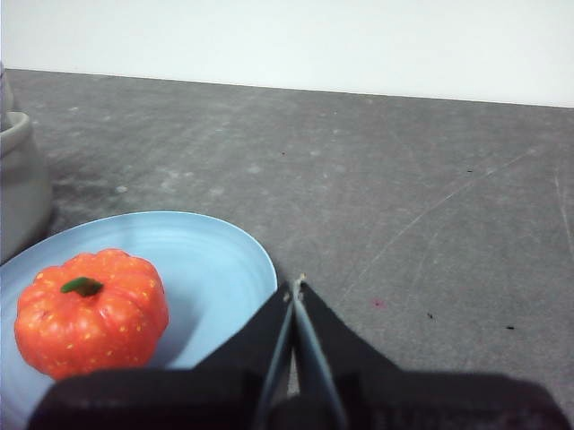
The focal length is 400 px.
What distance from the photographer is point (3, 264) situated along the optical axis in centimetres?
28.8

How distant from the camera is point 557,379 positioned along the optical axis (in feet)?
0.800

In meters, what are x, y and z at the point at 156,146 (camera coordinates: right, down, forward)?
(-0.179, -0.088, 0.526)

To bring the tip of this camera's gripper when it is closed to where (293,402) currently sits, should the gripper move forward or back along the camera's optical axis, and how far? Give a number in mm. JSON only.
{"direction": "back", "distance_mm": 67}

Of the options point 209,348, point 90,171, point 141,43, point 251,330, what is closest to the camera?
point 251,330

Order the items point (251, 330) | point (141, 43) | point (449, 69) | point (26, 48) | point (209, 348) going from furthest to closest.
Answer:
point (26, 48), point (141, 43), point (449, 69), point (209, 348), point (251, 330)

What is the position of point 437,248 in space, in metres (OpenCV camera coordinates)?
(0.123, 0.030, 0.349)

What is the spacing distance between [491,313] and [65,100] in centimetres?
69.9

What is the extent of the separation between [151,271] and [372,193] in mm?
258

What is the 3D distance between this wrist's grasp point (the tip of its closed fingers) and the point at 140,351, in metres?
0.133

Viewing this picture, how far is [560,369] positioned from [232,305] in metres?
0.214

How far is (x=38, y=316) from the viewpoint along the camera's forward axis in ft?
0.689

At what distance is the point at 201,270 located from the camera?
1.045 ft

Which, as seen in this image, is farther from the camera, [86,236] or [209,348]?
[86,236]

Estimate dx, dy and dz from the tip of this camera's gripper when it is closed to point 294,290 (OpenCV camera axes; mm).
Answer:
(0, 0, 1)

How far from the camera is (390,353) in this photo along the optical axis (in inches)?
10.22

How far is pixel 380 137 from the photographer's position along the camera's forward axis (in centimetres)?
55.8

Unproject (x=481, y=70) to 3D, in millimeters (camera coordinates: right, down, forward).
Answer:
(311, -239, 676)

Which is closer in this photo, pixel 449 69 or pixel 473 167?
pixel 473 167

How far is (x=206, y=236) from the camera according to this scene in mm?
338

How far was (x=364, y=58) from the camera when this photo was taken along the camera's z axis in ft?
2.320

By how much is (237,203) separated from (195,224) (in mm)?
74

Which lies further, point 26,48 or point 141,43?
point 26,48

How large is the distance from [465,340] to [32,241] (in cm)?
32.8

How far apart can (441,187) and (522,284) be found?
0.153m

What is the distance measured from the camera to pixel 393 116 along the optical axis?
0.626 m

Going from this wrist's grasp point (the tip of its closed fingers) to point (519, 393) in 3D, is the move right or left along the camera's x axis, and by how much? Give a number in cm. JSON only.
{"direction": "right", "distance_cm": 3.0}
